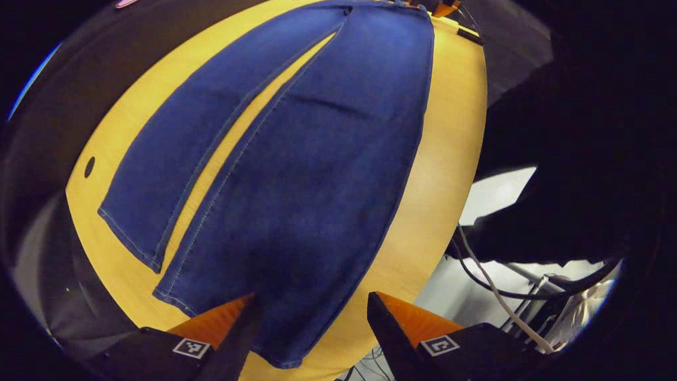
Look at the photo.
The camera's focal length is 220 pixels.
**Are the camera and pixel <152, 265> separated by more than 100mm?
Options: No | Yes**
Yes

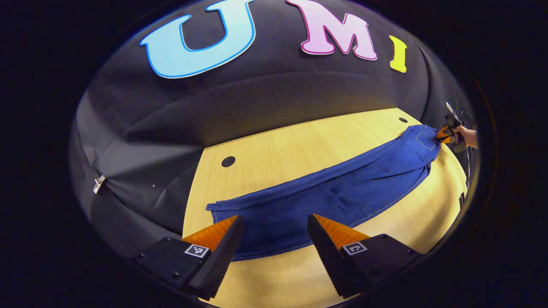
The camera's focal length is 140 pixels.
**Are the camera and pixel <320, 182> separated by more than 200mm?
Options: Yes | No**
Yes

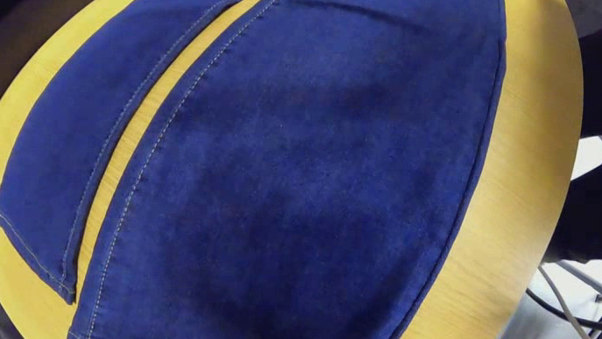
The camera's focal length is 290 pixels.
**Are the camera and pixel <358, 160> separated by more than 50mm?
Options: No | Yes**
Yes

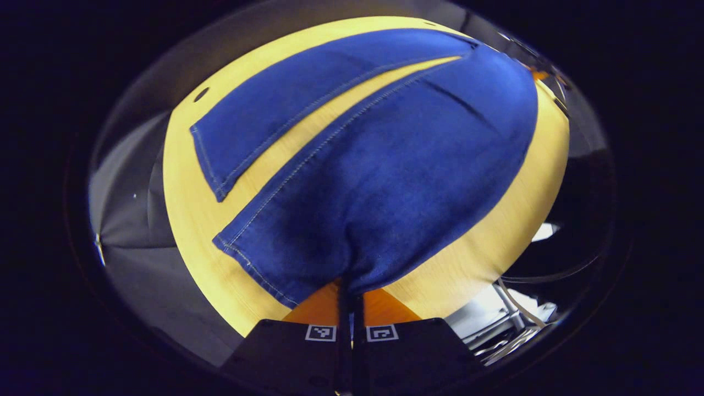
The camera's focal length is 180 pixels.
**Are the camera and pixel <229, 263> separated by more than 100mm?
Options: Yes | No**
Yes

